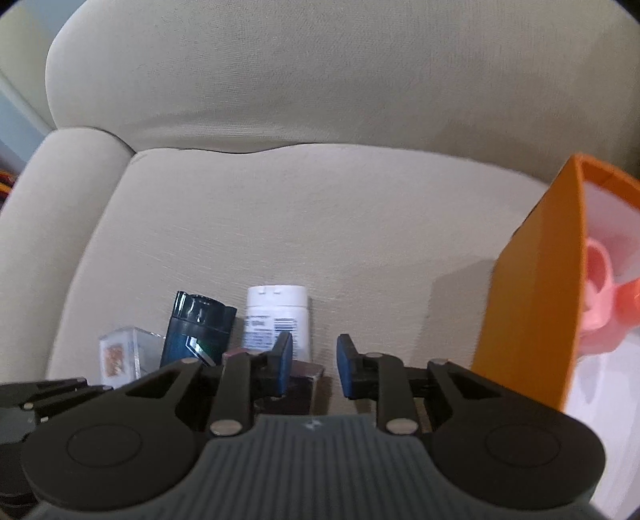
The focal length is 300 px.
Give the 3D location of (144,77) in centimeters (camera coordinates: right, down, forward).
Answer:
(-18.0, -19.9, 21.4)

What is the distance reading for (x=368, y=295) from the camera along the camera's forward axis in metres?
0.182

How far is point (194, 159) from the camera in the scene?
27.1 centimetres

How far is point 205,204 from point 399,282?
173 mm

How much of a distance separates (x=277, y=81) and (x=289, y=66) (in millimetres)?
17

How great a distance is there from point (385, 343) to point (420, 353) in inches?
0.85

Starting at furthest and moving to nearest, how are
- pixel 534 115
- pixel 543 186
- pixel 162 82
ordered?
pixel 162 82
pixel 543 186
pixel 534 115

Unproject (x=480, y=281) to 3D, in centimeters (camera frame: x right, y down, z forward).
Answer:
(9.8, 0.5, 16.8)

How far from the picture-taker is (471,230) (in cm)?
18.0

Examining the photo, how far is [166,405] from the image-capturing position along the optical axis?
6.1 cm

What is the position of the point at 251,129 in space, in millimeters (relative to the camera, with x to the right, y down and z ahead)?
(-64, -129, 241)

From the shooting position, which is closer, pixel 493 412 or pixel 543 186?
pixel 493 412

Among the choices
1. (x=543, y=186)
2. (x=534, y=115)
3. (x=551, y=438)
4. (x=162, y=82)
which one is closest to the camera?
(x=551, y=438)

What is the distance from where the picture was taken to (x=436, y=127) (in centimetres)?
18.8

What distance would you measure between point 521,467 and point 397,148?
22.1cm

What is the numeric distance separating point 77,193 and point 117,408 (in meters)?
0.391

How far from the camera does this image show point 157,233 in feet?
0.803

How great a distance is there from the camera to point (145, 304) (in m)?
0.220

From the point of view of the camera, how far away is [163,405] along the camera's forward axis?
6.1cm

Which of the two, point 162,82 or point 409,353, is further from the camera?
point 162,82

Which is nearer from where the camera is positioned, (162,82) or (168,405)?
(168,405)

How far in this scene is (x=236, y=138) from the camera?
9.87 inches

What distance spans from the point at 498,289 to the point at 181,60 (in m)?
0.303
